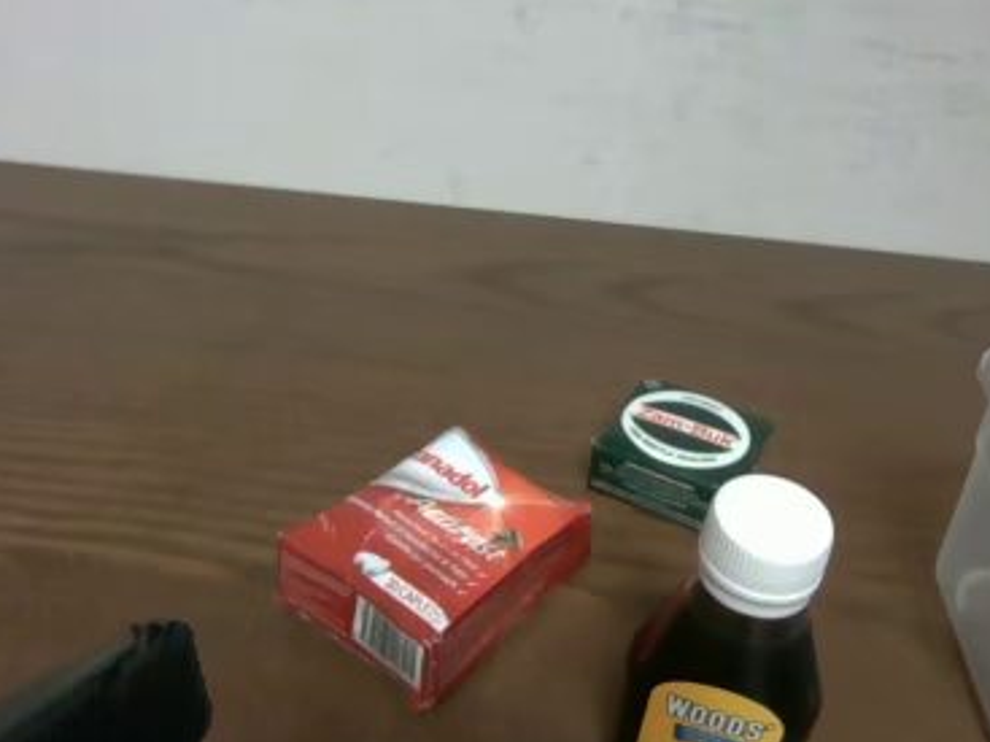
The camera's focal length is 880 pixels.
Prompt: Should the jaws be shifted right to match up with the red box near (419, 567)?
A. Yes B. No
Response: B.

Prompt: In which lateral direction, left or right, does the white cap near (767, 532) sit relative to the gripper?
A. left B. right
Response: B.

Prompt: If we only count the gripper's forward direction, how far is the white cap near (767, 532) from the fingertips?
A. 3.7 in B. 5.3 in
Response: A.

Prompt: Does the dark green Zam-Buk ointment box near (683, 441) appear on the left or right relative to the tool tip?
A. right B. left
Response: A.

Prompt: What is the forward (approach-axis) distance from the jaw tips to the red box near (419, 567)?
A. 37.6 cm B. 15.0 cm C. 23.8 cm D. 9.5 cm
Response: B.

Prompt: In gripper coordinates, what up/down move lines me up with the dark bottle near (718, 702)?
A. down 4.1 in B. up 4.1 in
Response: A.

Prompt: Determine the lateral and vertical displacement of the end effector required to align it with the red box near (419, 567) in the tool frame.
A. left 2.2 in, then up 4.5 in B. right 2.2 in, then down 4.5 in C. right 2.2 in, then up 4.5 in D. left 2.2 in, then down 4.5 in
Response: D.

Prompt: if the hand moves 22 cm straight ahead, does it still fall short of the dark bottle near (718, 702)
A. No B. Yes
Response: A.

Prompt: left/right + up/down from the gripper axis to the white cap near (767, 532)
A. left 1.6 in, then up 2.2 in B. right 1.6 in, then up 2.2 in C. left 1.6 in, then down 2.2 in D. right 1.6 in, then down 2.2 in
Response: D.

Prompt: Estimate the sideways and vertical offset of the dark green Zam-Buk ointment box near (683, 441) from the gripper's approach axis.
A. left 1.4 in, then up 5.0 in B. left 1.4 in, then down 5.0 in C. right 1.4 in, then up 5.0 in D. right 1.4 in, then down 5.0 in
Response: D.

